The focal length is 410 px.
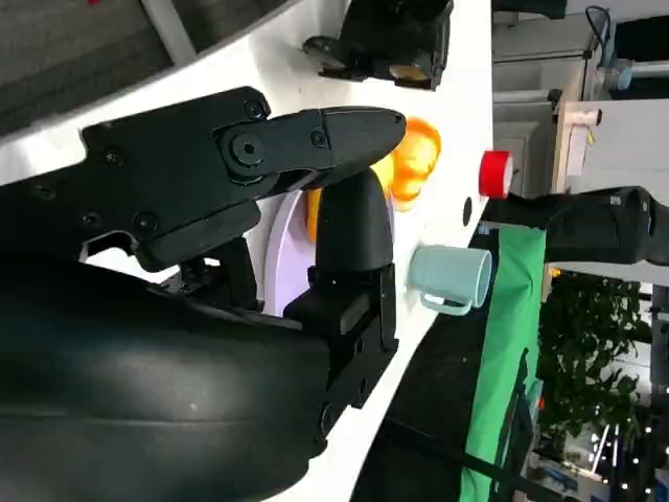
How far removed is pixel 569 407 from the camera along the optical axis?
4.166 metres

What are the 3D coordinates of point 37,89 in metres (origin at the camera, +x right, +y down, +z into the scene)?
(-0.534, -0.297, 0.728)

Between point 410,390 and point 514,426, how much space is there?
46.7 centimetres

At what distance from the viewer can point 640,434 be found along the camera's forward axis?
395.1cm

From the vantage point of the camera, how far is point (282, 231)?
0.278 metres

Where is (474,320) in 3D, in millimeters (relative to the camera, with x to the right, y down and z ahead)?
(368, 175, 1082)

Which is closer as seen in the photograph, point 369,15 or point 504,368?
point 369,15

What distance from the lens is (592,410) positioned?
4066mm

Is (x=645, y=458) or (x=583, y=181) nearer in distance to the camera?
(x=583, y=181)

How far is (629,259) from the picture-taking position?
1299 millimetres

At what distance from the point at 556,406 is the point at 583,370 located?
0.472 meters

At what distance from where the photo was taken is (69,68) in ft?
2.506

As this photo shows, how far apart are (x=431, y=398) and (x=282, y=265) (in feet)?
2.477

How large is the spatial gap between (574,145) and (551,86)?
1.095ft

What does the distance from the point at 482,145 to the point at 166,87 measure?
2.242ft

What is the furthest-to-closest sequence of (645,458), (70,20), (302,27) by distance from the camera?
(645,458), (70,20), (302,27)

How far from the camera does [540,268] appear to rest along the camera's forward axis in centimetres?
114.7

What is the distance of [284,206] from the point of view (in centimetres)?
28.5

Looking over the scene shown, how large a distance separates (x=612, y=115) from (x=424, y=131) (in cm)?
197.5

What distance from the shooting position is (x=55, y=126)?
0.170m

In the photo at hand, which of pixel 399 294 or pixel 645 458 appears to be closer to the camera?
pixel 399 294

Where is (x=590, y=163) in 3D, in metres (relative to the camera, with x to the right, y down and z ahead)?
(1.279, -0.457, 2.036)

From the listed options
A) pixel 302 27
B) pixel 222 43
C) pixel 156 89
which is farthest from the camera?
pixel 302 27
